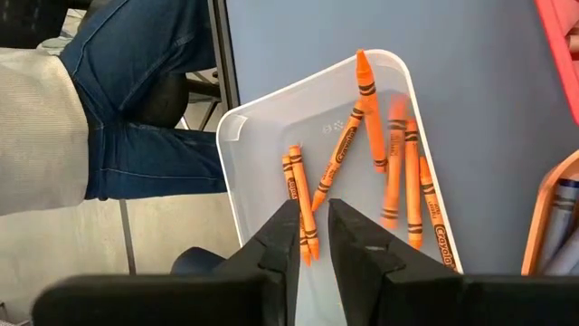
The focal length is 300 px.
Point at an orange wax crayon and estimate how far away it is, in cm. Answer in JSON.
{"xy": [296, 158], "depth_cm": 23.7}
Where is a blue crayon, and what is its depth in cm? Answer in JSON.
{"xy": [557, 229], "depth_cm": 15.6}
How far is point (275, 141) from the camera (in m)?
0.243
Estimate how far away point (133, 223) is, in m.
1.715
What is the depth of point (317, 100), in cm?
20.3
